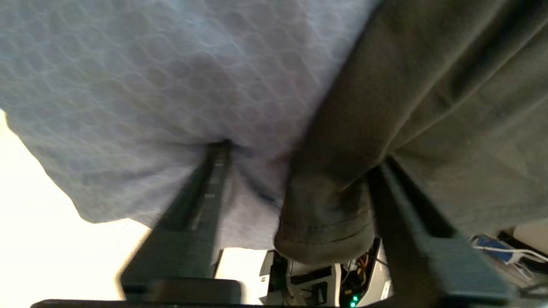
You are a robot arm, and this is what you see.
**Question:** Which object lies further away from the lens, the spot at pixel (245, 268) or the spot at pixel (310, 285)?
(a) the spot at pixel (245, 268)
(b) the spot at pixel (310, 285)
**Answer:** b

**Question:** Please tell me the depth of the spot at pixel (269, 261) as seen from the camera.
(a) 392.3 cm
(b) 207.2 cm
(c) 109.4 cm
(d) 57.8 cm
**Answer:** d

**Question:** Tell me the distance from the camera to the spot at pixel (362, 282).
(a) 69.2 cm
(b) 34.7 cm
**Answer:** a

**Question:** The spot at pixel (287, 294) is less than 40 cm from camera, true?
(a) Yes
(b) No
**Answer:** b

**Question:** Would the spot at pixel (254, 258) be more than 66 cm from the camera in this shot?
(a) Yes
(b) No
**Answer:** b

